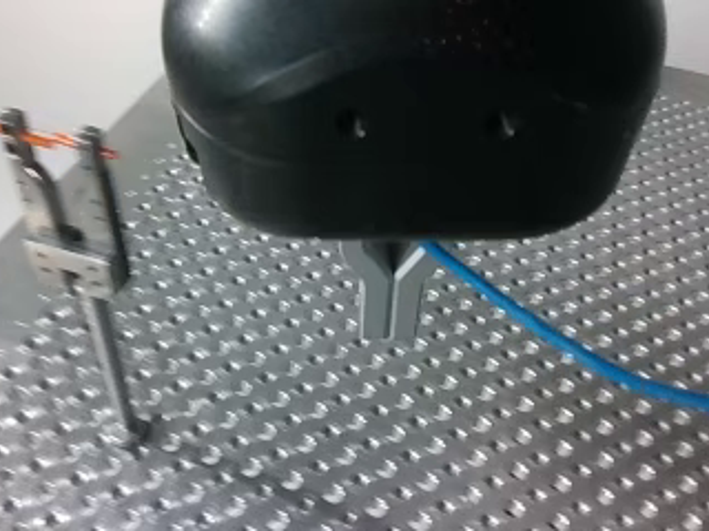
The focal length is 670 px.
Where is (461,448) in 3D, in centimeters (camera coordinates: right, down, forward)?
(5.2, 8.9, 32.9)

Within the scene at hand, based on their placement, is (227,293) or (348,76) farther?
(227,293)

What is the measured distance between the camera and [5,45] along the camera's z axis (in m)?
1.441

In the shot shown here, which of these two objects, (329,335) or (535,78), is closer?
(535,78)

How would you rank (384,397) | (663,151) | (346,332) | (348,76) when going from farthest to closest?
1. (663,151)
2. (346,332)
3. (384,397)
4. (348,76)

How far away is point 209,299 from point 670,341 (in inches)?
10.49

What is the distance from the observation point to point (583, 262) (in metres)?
0.438

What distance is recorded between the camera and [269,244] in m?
0.419

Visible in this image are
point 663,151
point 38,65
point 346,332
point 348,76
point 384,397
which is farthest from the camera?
point 38,65

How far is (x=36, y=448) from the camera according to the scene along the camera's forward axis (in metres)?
0.304

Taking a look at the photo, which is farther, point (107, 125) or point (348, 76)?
point (107, 125)

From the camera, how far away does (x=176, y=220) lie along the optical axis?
42.5cm

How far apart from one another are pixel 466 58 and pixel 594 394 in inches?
12.79

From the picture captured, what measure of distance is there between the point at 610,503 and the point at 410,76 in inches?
11.75

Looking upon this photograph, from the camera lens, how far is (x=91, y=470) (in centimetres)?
29.9

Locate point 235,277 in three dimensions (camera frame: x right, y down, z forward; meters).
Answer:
(-0.070, 0.007, 0.395)

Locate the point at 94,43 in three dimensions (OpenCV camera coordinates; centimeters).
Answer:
(-53.2, -45.5, 137.8)

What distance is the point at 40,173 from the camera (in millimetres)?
212

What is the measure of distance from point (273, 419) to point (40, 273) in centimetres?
13.8

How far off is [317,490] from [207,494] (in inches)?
1.95

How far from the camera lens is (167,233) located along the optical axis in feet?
1.364

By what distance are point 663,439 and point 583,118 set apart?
12.34 inches

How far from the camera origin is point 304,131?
0.265 feet
